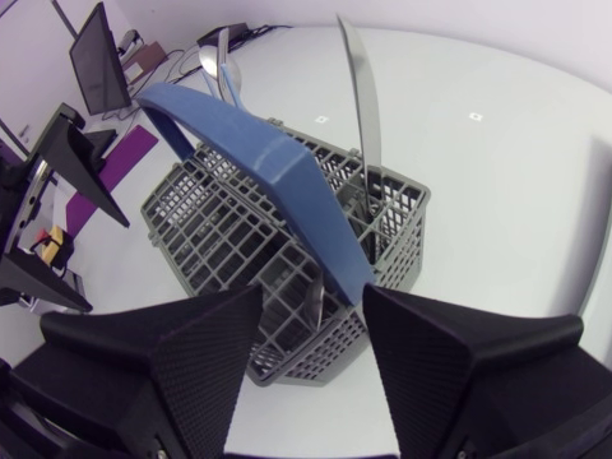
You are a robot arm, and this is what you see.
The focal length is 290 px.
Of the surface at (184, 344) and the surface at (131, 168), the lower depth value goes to the surface at (184, 344).
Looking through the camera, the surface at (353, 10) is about 0.596 m away.
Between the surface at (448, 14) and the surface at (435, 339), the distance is 0.672 m.
